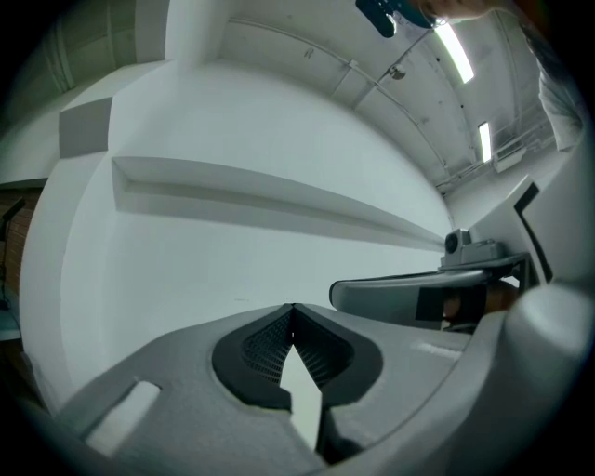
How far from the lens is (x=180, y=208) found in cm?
45.4

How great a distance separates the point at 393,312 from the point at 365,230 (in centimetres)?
87.7

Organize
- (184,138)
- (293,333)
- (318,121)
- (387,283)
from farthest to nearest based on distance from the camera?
(318,121) → (184,138) → (293,333) → (387,283)

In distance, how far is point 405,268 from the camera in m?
0.945

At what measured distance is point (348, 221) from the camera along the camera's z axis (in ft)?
2.625

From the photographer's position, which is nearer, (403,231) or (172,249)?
(172,249)

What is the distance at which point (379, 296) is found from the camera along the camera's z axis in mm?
73

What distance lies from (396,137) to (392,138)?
0.065 meters

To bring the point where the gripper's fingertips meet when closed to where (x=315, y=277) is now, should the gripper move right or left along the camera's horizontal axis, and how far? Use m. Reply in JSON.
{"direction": "right", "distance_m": 0.075}

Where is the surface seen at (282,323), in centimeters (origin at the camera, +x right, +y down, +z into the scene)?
(-1.0, 5.9, 8.5)

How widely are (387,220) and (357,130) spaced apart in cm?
92.6

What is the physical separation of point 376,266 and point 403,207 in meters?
0.543

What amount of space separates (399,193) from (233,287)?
1300mm

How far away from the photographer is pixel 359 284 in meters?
0.085

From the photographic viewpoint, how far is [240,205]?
1.840 feet

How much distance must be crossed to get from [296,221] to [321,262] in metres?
0.224

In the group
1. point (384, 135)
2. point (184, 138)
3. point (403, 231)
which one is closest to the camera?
point (184, 138)

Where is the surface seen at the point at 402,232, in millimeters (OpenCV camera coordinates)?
(934, -28, 1075)

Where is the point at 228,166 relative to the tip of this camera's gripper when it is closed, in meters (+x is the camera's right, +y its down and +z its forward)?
(-0.241, -0.290, 0.313)

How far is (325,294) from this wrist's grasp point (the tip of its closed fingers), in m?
0.543

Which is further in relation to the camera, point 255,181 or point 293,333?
point 255,181

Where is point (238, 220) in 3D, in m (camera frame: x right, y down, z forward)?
(-0.234, -0.062, 0.539)

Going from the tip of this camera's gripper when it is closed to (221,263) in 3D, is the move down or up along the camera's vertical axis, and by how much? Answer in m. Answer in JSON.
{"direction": "down", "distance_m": 0.046}

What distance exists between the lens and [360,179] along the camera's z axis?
74.3 cm

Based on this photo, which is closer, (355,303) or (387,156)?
(355,303)

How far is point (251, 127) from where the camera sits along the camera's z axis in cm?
52.7

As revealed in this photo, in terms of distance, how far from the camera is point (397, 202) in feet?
2.940
